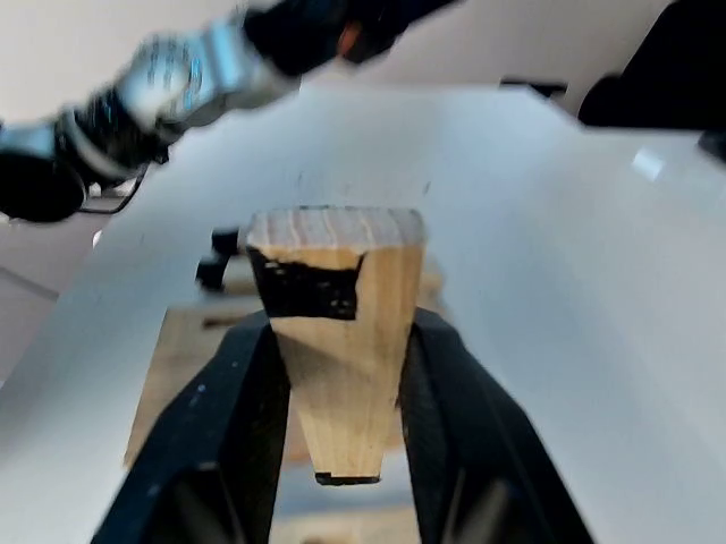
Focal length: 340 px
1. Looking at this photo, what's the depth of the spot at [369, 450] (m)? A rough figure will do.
0.11
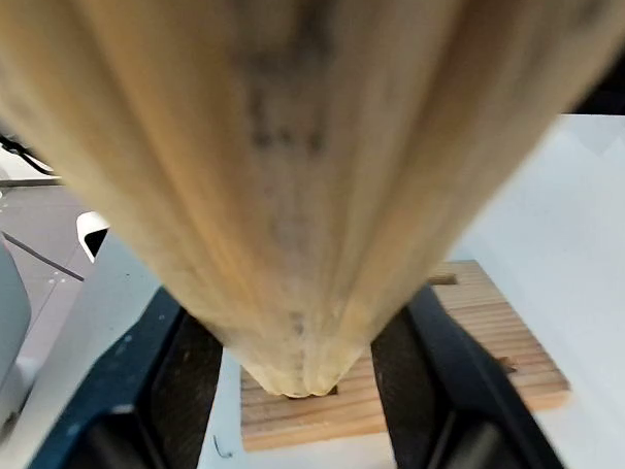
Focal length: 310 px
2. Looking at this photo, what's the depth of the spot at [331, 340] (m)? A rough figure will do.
0.07
